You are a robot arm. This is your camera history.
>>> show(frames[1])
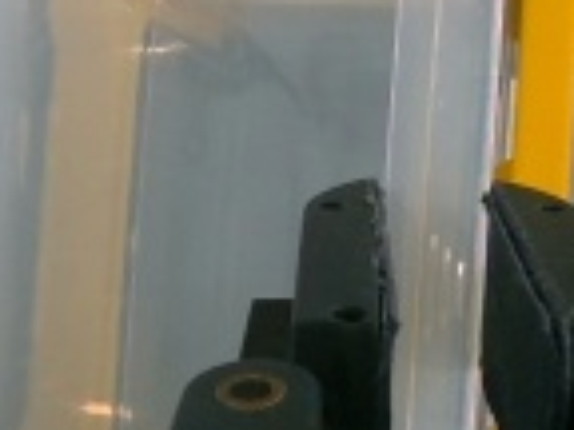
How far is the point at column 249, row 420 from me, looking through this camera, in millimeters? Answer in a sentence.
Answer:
Along the camera's viewing axis, the point at column 249, row 420 is 66mm out.
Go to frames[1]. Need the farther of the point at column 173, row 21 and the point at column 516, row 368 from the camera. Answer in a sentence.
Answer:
Comparing the point at column 173, row 21 with the point at column 516, row 368, the object at greater depth is the point at column 173, row 21.
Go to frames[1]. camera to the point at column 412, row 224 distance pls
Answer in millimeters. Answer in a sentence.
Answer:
The point at column 412, row 224 sits 97mm from the camera.
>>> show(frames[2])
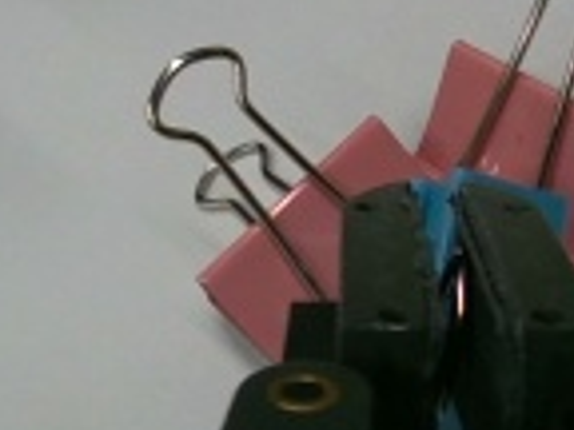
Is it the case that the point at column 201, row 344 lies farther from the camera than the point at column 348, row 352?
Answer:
yes
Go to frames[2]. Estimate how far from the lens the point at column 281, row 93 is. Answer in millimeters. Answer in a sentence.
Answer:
The photo places the point at column 281, row 93 at a depth of 189mm.
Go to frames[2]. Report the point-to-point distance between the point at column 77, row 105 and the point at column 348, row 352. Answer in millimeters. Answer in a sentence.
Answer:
The segment joining the point at column 77, row 105 and the point at column 348, row 352 has a length of 148mm.
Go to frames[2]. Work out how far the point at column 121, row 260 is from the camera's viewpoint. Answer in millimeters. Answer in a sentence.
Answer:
Relative to the camera, the point at column 121, row 260 sits at a depth of 178mm.
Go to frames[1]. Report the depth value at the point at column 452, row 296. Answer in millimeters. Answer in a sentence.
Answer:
The z-distance from the camera to the point at column 452, row 296 is 98mm.
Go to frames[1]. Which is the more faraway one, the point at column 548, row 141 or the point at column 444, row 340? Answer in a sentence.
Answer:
Of the pair the point at column 548, row 141 and the point at column 444, row 340, the one farther out is the point at column 548, row 141.
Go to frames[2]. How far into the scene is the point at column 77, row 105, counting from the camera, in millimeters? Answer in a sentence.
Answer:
From the lens, the point at column 77, row 105 is about 210mm away.
